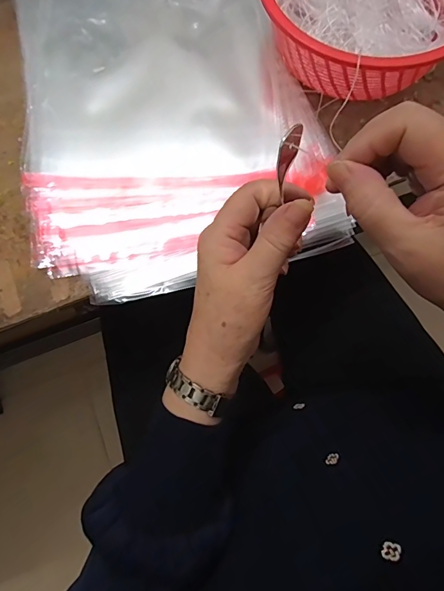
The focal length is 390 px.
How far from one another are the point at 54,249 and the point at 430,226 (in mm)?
265

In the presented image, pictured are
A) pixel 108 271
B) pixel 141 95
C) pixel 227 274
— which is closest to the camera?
pixel 227 274

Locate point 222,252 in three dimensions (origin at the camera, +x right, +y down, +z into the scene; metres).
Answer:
(0.000, -0.027, 0.244)

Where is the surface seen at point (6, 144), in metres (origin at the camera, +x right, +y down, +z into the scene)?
(-0.199, -0.140, 0.350)

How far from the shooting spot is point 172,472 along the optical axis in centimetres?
28.9

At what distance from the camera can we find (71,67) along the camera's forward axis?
1.137ft

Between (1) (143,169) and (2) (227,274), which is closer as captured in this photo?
(2) (227,274)

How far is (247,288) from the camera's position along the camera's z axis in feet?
0.774

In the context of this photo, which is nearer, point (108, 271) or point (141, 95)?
point (108, 271)

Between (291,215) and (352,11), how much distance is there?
0.239 metres

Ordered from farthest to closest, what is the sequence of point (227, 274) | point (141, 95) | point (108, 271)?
1. point (141, 95)
2. point (108, 271)
3. point (227, 274)

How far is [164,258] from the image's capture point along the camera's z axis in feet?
1.042

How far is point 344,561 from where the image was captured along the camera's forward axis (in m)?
0.305

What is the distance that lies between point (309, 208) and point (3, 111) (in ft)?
1.032

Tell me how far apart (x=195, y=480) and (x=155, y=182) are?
237 millimetres

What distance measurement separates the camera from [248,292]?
23.6 centimetres

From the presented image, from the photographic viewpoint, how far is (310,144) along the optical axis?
1.091ft

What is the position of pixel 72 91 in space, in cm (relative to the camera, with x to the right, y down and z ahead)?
(-13.5, -18.5, 34.2)

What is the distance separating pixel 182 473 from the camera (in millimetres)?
293

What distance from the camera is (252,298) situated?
23.7 centimetres

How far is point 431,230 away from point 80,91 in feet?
1.033

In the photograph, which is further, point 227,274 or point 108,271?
point 108,271
